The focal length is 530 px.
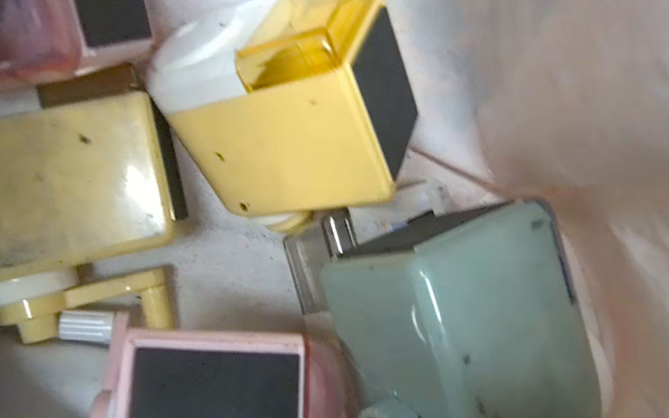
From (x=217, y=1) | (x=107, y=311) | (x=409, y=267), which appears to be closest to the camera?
(x=409, y=267)

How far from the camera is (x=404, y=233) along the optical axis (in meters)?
0.171

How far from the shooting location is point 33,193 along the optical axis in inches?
7.05

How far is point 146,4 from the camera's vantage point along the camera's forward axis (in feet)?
0.608

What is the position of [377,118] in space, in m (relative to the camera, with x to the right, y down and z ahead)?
(0.013, -0.025, 0.166)

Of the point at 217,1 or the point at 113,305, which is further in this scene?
the point at 113,305

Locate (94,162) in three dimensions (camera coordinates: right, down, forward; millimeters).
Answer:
(-81, -14, 181)

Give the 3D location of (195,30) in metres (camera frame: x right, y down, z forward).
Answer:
(-0.046, -0.053, 0.181)

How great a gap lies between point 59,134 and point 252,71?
7.0 centimetres

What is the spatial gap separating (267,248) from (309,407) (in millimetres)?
110

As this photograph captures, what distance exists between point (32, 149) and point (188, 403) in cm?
9.9

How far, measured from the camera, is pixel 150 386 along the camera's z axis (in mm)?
137

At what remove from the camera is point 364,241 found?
0.193 m

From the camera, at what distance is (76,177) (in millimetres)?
180

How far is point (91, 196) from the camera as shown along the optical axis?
18.1 cm

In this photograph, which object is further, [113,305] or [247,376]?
[113,305]

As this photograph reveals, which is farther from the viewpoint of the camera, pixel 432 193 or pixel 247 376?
pixel 432 193

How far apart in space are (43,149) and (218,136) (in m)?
0.058

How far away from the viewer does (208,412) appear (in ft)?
0.452

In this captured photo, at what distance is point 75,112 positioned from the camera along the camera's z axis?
7.03 inches

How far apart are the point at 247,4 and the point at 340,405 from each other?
0.124 meters

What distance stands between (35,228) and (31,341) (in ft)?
0.153

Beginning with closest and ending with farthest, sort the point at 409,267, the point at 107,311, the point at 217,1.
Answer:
the point at 409,267 < the point at 217,1 < the point at 107,311
